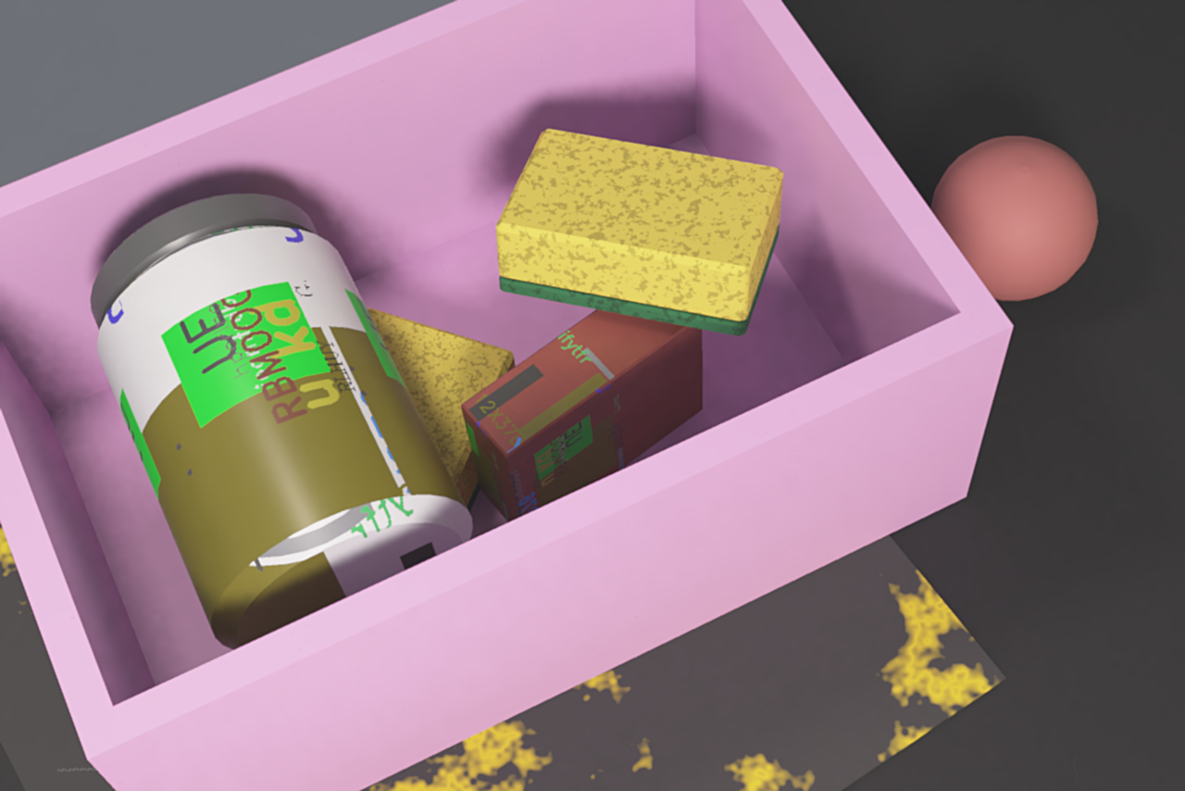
camera-to-point x=1046, y=338 distance ... 70.6 cm
real distance the sponge located at x=641, y=231 to point x=553, y=71 ... 9.8 cm
the jar located at x=268, y=414 depth (from camera) ... 56.7 cm
far object the ball located at x=1018, y=215 vs point x=222, y=618 ... the ball located at x=1018, y=215
spatial distance the ball located at x=1018, y=215 to the jar located at x=268, y=414 ... 27.9 cm
depth at the box located at x=582, y=408 ... 62.6 cm
closer to viewer point x=553, y=71 vs point x=119, y=130 ... point x=553, y=71
straight-line distance point x=222, y=618 to point x=303, y=194 ... 17.5 cm
